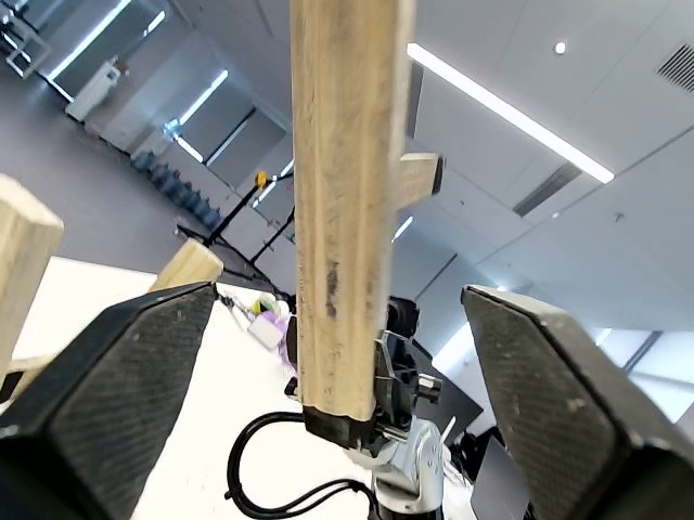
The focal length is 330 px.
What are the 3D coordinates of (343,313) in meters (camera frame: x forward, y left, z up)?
(0.141, 0.002, -0.016)

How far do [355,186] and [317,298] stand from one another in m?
0.049

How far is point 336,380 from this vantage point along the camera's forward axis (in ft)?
0.515

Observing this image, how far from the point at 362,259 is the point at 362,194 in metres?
0.026

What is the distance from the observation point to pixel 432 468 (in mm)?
292

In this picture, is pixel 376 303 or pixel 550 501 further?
pixel 376 303

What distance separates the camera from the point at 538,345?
0.064 meters

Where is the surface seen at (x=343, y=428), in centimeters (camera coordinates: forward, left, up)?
(17.9, 0.2, -8.2)

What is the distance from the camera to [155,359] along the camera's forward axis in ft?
0.228

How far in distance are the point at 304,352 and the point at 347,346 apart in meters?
0.023

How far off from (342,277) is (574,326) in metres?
0.085

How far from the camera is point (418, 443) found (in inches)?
11.06

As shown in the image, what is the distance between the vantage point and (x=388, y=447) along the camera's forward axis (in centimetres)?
23.3

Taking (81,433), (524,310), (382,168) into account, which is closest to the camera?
(81,433)

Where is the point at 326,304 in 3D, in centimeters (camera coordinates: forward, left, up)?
(14.1, 0.9, -1.2)

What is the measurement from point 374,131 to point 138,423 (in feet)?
0.370

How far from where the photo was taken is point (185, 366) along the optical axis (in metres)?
0.082

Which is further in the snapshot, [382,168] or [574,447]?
[382,168]

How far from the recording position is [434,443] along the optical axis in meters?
0.303

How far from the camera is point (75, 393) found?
49 mm

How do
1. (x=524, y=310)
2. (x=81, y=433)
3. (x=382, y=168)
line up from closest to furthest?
1. (x=81, y=433)
2. (x=524, y=310)
3. (x=382, y=168)

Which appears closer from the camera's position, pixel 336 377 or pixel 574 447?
pixel 574 447
